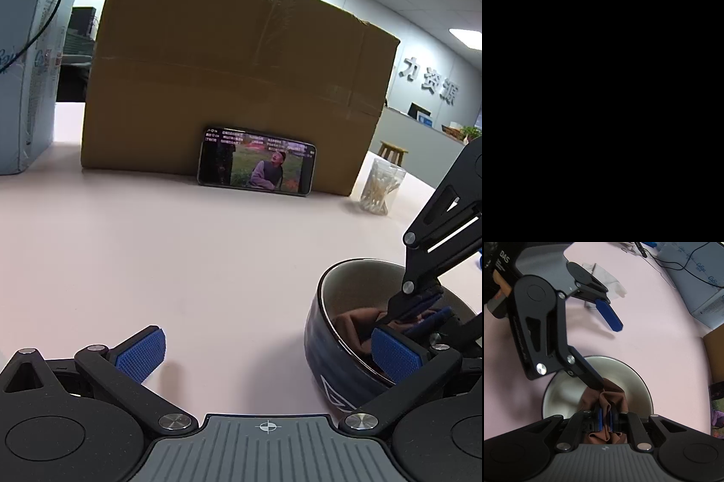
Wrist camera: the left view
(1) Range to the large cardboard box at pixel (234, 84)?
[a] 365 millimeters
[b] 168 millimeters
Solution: [a] 365 millimeters
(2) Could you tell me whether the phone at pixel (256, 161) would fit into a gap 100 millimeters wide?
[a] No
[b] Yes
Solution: [b] Yes
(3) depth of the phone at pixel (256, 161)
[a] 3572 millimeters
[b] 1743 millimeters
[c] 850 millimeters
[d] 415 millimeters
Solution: [d] 415 millimeters
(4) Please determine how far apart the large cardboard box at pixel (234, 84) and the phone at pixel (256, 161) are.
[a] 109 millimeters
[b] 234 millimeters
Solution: [a] 109 millimeters
